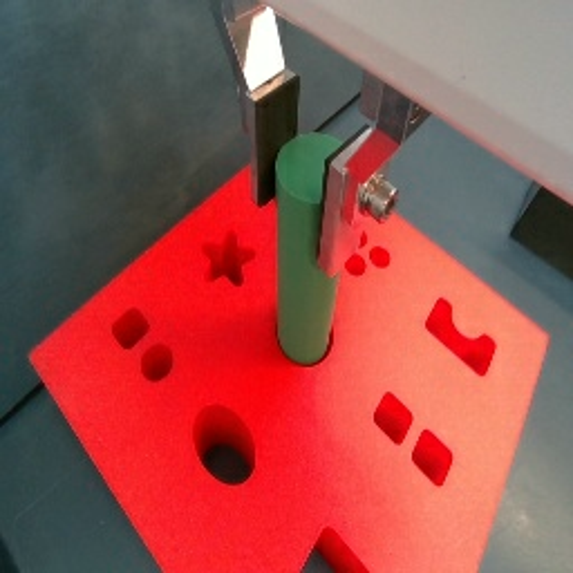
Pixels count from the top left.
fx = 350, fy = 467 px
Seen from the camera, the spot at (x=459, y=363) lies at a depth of 21.6 cm.
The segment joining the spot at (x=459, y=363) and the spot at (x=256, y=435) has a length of 13.0 cm.
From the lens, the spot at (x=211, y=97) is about 31.0 cm away.
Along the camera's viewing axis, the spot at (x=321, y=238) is 13.3 cm out.
